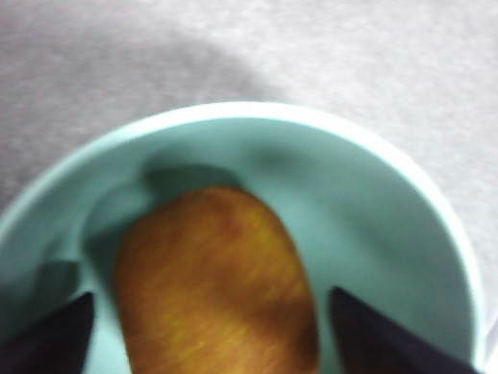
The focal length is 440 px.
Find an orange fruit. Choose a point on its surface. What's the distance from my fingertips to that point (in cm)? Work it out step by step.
Where the fingertips would meet: pixel (218, 301), depth ≈ 12.3 cm
Orange fruit: pixel (215, 307), depth ≈ 10.2 cm
Ahead = object depth - fingertip depth = 10.2 - 12.3 = -2.1 cm
Right of the fingertips ≈ -0.1 cm
Down from the fingertips ≈ -0.4 cm
Total distance = √(ahead² + right² + down²) = √((-2.1)² + (-0.1)² + (-0.4)²) = 2.1 cm
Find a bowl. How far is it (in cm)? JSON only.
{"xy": [400, 215], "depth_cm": 10.9}
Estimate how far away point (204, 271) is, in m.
0.103
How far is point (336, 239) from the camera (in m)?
0.135
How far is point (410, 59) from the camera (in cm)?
15.1
